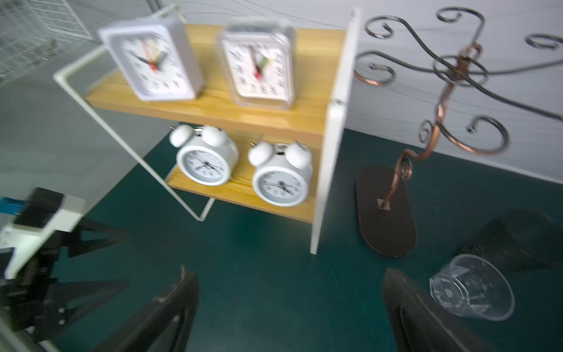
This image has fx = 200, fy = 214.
[request] If the arm drove the camera straight at either of the round white twin-bell alarm clock @ [208, 153] or the white square clock @ [147, 44] at the same speed, which would leave more time to stop before impact?
[reply] The round white twin-bell alarm clock.
[request] If a depth map placed the white square clock @ [147, 44] at the distance where the round white twin-bell alarm clock @ [208, 153] really is, would the mapped distance for the white square clock @ [147, 44] be too high or too low?
[reply] Too high.
